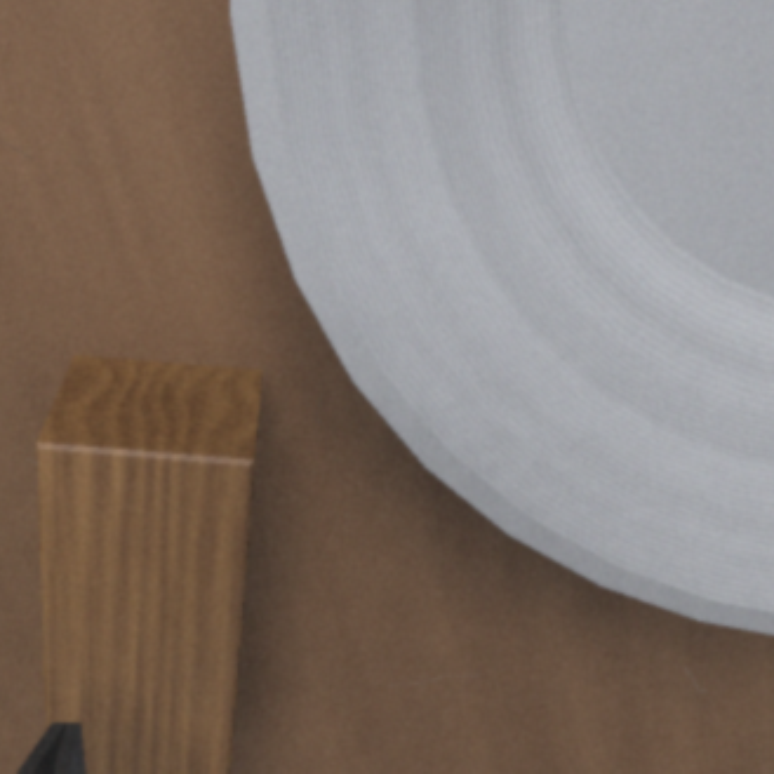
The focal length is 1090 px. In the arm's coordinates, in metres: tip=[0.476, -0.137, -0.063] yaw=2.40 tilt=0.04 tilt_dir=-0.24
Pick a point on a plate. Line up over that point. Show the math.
Plate: at (681, 245)
Spot straight below the gripper: (477, 563)
Offset right in the picture ~ 0.018 m
Offset up in the picture ~ 0.048 m
Picture right, in the arm's axes = (cos(yaw), sin(yaw)) = (cos(2.40), sin(2.40)) = (-0.737, 0.675)
Picture up, in the arm's axes = (-sin(yaw), cos(yaw)) = (-0.675, -0.737)
Move = offset right * picture right + offset up * picture up = 0.018 * (-0.737, 0.675) + 0.048 * (-0.675, -0.737) = (-0.046, -0.023) m
New position = tip + move = (0.476, -0.137) + (-0.046, -0.023) = (0.430, -0.160) m
Length of the move = sqrt((-0.046)**2 + (-0.023)**2) = 0.051 m
Already lined up (within 0.02 m)? 0.051 >= 0.02, so no
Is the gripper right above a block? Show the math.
Block: at (147, 558)
Spot straight below the gripper: (477, 563)
Offset right in the picture ~ -0.041 m
Offset up in the picture ~ 0.017 m
Picture right, in the arm's axes = (cos(yaw), sin(yaw)) = (cos(2.40), sin(2.40)) = (-0.737, 0.675)
Picture up, in the arm's axes = (-sin(yaw), cos(yaw)) = (-0.675, -0.737)
Move = offset right * picture right + offset up * picture up = -0.041 * (-0.737, 0.675) + 0.017 * (-0.675, -0.737) = (0.019, -0.040) m
New position = tip + move = (0.476, -0.137) + (0.019, -0.040) = (0.495, -0.177) m
Length of the move = sqrt(0.019**2 + (-0.040)**2) = 0.044 m
Lined up (within 0.02 m)? 0.044 >= 0.02, so no
